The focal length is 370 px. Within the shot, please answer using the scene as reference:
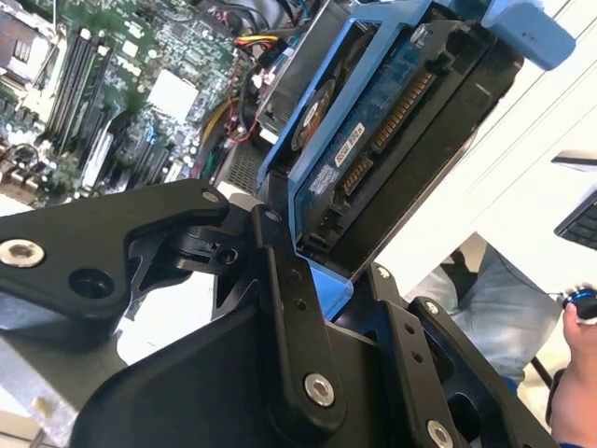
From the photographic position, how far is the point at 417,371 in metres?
0.083

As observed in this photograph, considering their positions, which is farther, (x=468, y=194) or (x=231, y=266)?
(x=468, y=194)

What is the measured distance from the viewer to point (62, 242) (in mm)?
71

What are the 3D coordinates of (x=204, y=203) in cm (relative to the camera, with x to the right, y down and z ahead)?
(-2.6, -0.5, 10.4)

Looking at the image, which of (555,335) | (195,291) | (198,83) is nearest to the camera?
(195,291)

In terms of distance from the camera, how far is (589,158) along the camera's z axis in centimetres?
54.0

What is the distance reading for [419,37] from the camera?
10.7 cm

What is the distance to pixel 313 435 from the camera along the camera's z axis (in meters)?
0.061

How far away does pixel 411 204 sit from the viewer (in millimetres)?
108

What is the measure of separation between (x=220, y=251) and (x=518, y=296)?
1035 millimetres

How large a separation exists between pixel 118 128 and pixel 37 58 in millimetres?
122

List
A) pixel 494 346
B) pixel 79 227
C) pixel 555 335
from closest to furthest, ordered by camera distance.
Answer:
pixel 79 227 < pixel 494 346 < pixel 555 335

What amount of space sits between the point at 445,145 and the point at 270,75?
302 mm

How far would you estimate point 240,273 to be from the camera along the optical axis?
113 millimetres

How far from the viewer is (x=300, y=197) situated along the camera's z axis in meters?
0.138

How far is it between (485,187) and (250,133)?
355 mm

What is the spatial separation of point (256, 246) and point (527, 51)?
0.268ft

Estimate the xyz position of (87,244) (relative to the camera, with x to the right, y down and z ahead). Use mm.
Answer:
(-42, 4, 73)

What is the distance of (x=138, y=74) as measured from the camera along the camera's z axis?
418 millimetres

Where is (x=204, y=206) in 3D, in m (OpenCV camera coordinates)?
(-0.026, -0.004, 0.103)

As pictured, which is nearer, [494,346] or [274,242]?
[274,242]

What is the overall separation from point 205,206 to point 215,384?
0.051 metres

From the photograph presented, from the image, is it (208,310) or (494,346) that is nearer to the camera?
(208,310)
